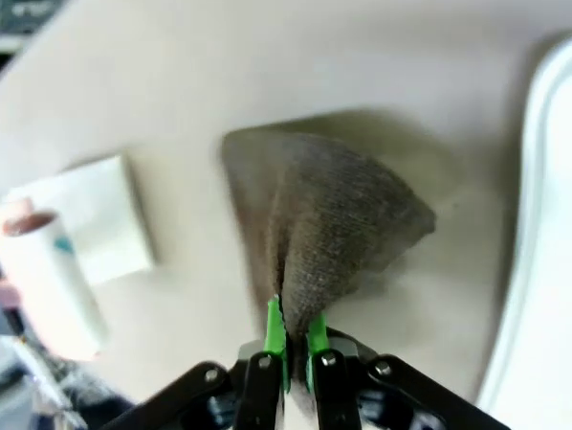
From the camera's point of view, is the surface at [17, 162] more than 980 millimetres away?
No
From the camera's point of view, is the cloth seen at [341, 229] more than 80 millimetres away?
Yes
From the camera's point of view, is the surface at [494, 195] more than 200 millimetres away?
No
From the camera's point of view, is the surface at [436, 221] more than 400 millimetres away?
No
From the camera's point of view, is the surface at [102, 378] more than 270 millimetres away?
Yes
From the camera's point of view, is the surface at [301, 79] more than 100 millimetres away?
Yes
